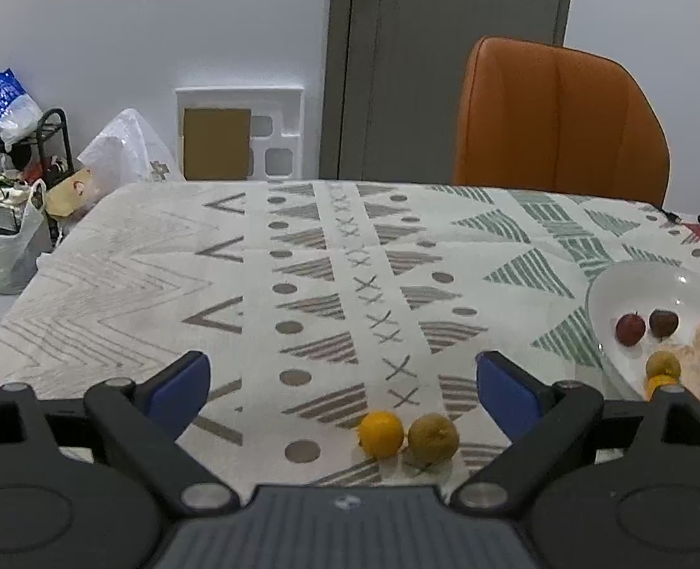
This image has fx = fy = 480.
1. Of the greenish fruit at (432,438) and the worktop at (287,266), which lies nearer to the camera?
The greenish fruit
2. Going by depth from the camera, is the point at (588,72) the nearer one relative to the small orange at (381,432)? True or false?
False
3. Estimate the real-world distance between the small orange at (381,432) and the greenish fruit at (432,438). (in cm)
2.6 cm
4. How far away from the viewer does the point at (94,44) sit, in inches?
52.7 in
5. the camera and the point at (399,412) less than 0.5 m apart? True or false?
True
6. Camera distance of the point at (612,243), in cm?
43.8 cm
